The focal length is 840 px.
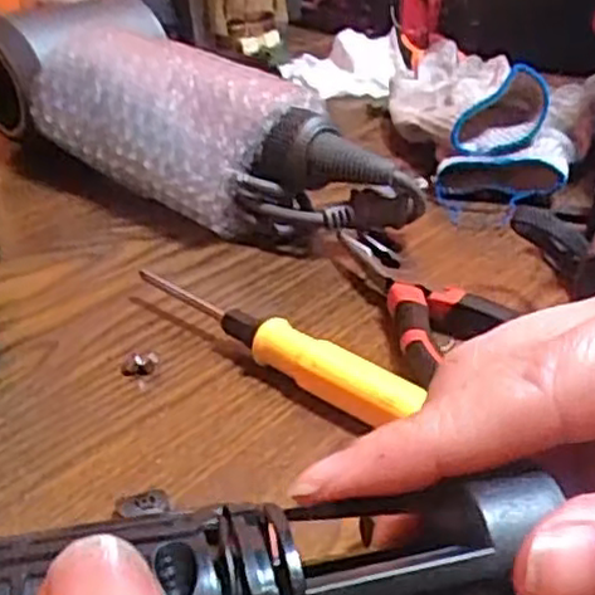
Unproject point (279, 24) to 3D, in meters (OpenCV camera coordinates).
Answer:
(-0.010, -0.210, 0.711)

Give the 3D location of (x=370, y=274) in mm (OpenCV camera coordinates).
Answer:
(35, -10, 409)

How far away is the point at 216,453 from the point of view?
12.08 inches

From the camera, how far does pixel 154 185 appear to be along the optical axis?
0.474 m

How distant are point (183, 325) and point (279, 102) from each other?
133mm

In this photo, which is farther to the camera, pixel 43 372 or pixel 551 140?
pixel 551 140

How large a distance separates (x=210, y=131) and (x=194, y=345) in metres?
0.129

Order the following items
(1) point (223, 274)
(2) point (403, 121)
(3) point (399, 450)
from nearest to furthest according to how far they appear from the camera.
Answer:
(3) point (399, 450)
(1) point (223, 274)
(2) point (403, 121)

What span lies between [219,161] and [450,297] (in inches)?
5.48

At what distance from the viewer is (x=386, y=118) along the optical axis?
0.622m

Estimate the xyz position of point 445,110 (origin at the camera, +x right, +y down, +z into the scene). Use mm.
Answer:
(97, -120, 560)

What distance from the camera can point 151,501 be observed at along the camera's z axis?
0.281m

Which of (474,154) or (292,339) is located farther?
(474,154)

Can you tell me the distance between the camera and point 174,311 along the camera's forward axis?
396 millimetres

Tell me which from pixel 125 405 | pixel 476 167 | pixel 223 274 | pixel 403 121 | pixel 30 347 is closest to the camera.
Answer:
pixel 125 405

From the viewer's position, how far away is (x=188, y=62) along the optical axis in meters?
0.483

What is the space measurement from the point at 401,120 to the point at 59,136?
0.213 meters

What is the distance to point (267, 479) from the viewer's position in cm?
29.3

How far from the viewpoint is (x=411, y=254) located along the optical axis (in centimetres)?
45.4

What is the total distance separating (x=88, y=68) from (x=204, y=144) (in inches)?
3.62

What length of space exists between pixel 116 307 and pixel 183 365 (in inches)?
2.28

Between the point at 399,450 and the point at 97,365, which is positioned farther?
the point at 97,365

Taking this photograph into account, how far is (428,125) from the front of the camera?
0.548 meters
